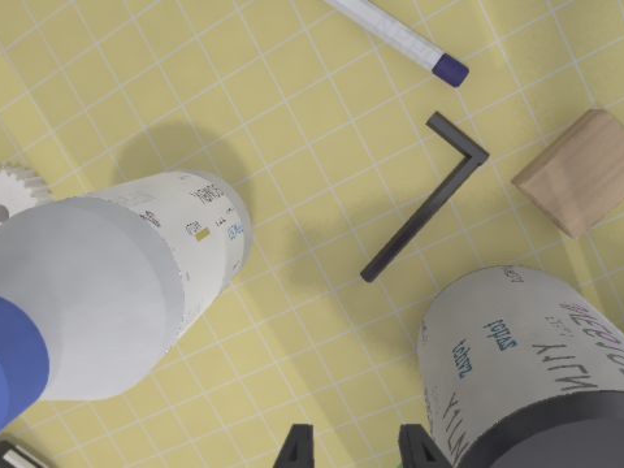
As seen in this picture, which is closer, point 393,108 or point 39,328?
point 39,328

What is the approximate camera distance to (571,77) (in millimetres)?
202

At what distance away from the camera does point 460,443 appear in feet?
0.43

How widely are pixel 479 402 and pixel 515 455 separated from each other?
0.71 inches

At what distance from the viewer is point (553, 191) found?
0.20 metres

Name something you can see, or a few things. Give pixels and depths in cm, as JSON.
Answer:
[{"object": "can", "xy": [545, 381], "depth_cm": 12.9}, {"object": "hex key", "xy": [436, 198], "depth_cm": 21.3}, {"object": "bottle", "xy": [68, 304], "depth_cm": 11.8}, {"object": "screwdriver", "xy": [5, 456], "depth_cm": 26.4}, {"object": "block", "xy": [585, 172], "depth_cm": 19.4}]

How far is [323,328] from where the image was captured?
23.9 cm

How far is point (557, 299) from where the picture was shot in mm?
178

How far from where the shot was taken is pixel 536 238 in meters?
0.22

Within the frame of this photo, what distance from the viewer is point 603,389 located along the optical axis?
12.0 cm

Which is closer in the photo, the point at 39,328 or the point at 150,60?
the point at 39,328

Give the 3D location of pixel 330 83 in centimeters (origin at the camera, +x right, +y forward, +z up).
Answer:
(0.8, 21.4, 6.3)

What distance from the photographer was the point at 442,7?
0.20 meters

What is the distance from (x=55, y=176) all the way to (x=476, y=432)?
0.21 metres

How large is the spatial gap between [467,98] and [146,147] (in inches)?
5.56

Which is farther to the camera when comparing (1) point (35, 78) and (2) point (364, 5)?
(1) point (35, 78)

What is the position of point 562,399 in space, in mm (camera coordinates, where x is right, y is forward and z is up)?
(57, 121, -38)

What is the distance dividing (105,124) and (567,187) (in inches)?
7.75
